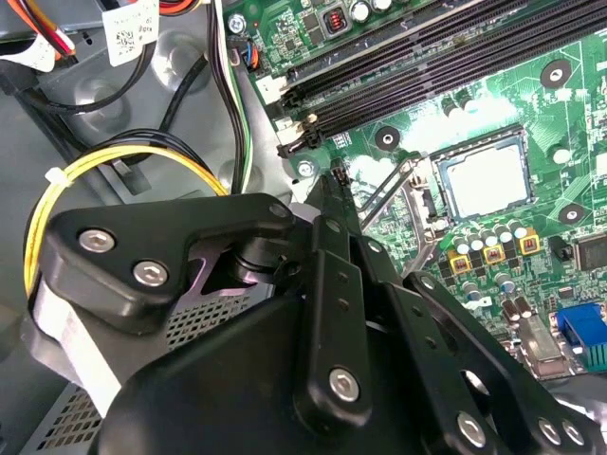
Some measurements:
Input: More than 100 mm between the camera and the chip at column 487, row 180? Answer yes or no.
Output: yes
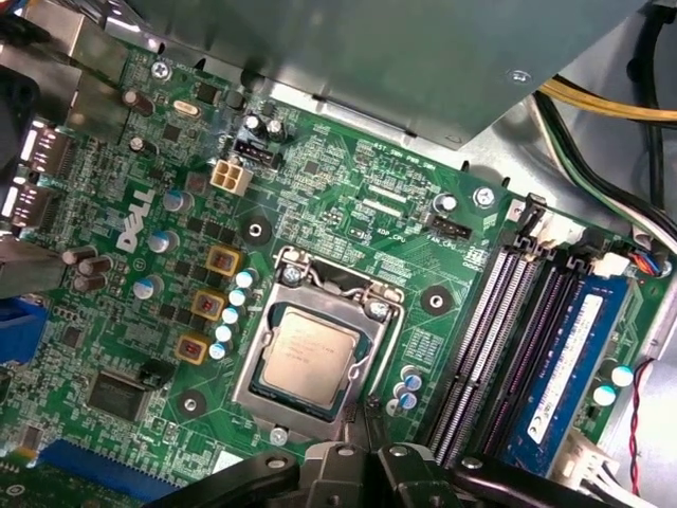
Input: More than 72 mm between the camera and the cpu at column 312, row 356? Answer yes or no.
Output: yes
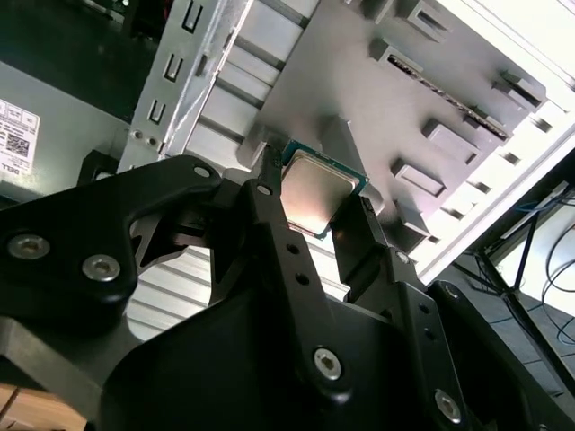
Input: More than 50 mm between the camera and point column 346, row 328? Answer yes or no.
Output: yes
